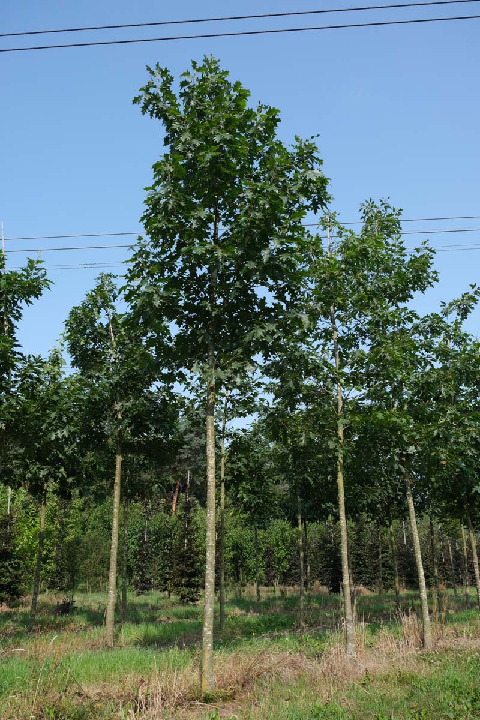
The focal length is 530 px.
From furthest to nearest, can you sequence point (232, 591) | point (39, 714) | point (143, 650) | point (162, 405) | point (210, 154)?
point (232, 591) → point (162, 405) → point (143, 650) → point (210, 154) → point (39, 714)

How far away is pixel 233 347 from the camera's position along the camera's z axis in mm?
8320

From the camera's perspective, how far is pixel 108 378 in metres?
12.4

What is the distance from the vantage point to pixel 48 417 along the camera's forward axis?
10.1m

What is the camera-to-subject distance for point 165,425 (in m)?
12.0

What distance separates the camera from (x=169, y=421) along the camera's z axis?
12.1 m

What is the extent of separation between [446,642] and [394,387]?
200 inches

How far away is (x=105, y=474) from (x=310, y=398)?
6737mm

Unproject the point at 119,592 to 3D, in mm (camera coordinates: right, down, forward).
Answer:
(-6101, 11790, 26719)

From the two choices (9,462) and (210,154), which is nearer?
(210,154)

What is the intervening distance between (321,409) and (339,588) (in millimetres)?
21159

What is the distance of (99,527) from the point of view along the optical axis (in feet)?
117

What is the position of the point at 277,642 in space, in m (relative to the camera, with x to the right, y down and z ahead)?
(0.68, 5.15, 9.61)

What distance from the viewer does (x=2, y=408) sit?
9203 millimetres

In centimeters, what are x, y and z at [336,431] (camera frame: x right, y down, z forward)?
(194, 145, 1063)

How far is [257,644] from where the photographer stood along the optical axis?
903 cm

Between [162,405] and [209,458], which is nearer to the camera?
[209,458]

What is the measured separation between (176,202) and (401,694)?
7275mm

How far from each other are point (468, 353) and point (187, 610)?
1479 cm

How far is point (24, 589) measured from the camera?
2402 cm

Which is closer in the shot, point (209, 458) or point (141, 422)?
point (209, 458)

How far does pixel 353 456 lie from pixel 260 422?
227 centimetres

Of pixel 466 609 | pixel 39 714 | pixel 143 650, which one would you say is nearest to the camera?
pixel 39 714
